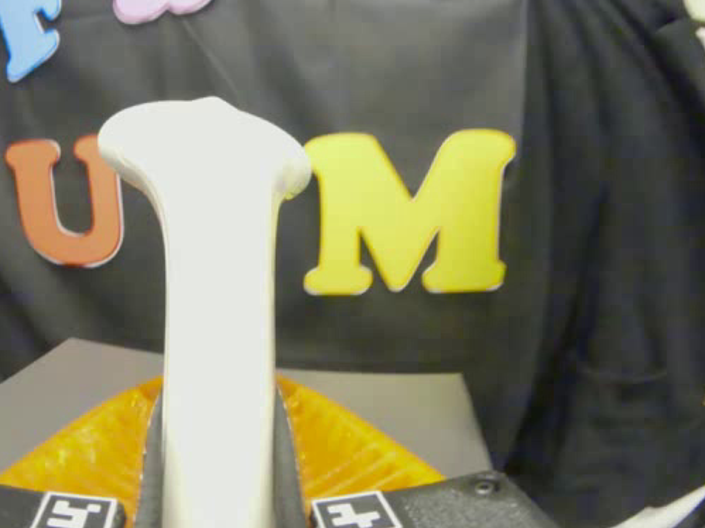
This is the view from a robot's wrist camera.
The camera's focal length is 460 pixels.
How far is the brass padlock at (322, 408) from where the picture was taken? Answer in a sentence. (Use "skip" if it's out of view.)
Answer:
skip
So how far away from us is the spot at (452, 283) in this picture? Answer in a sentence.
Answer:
The camera is separated from the spot at (452, 283) by 0.768 m.
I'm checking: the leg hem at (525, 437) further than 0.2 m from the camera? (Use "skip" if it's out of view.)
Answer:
skip
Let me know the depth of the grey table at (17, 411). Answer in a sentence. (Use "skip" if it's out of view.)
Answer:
The range from the camera to the grey table at (17, 411) is 0.357 m.
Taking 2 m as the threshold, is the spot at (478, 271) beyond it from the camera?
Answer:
No.
